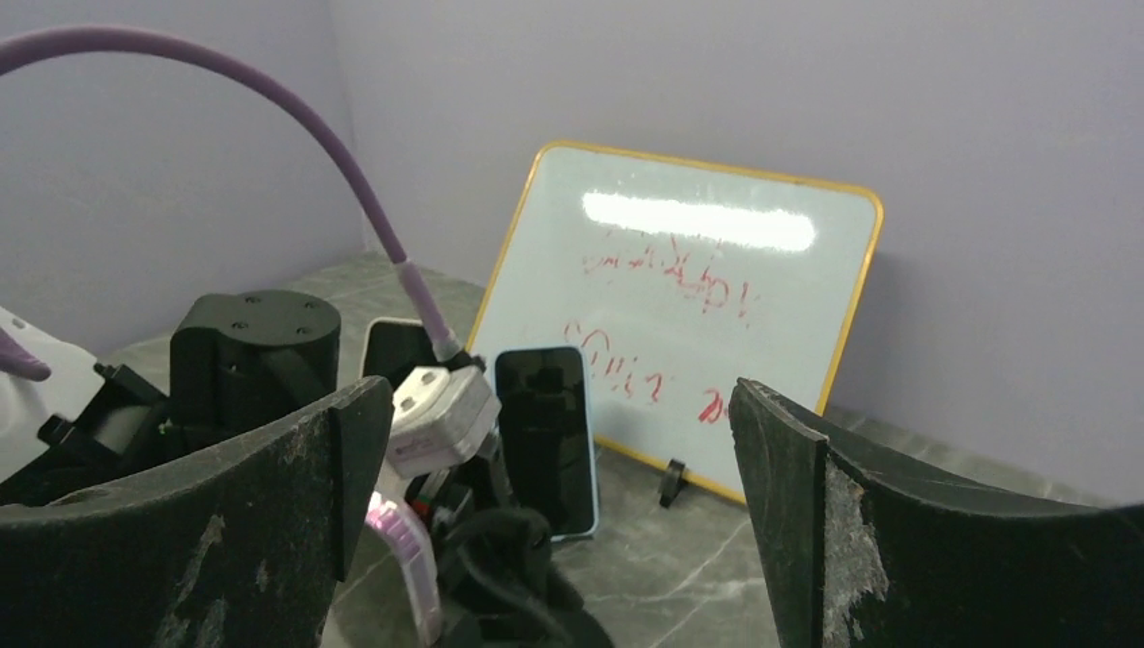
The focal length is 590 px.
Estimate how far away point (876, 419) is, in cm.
60.9
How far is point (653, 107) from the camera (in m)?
0.619
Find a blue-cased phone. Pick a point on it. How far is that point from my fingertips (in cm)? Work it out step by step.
Where the fingertips would meet: at (559, 395), depth ≈ 14.9 cm
Blue-cased phone: at (537, 374), depth ≈ 45.9 cm
Forward = object depth − fingertip depth = 45.9 − 14.9 = 31.0 cm
Right of the fingertips ≈ -2.9 cm
Down from the fingertips ≈ 2.3 cm
Straight-line distance = √(forward² + right² + down²) = √(31.0² + (-2.9)² + 2.3²) = 31.2 cm
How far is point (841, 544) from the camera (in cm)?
8.7
